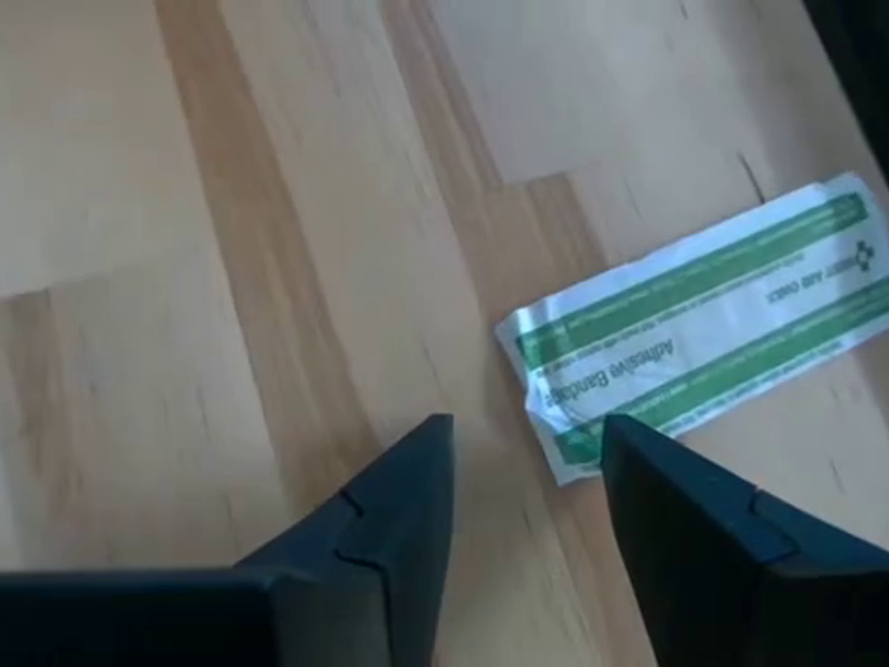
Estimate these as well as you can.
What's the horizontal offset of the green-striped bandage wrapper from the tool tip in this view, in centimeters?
right by 3.5 cm
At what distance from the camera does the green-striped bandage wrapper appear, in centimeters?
11.6 cm
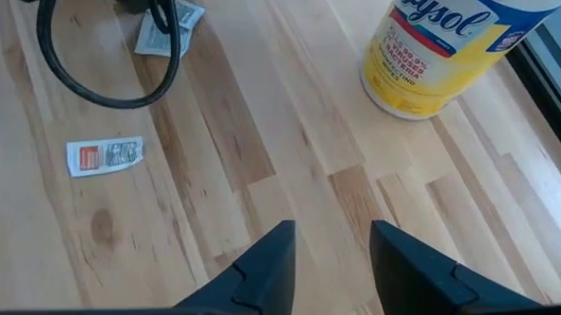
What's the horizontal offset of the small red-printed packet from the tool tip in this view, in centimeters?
left by 18.7 cm
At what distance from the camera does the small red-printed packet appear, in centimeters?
30.1 cm
